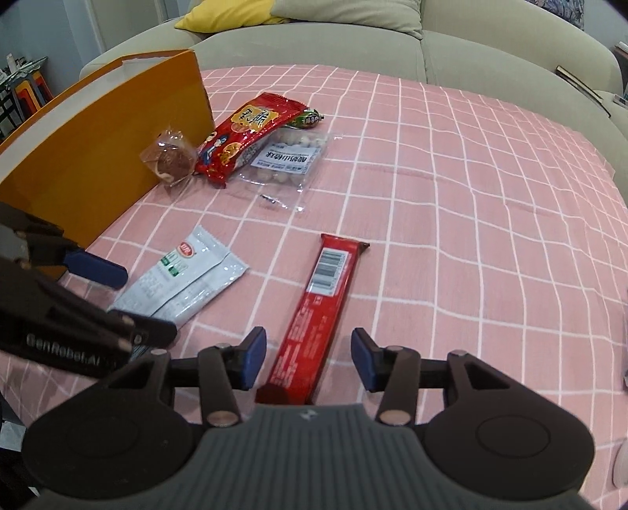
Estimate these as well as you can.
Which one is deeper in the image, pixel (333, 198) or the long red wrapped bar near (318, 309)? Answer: Pixel (333, 198).
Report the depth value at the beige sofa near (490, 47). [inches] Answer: Roughly 25.2 inches.
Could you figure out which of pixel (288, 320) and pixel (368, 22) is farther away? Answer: Pixel (368, 22).
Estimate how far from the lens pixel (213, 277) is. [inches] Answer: Roughly 7.8 inches.
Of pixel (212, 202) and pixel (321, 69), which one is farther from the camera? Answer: Pixel (321, 69).
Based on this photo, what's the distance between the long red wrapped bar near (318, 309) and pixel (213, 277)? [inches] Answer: Roughly 3.1 inches.
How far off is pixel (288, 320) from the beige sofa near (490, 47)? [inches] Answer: Roughly 43.0 inches.
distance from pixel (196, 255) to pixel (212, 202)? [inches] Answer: Roughly 2.4 inches.
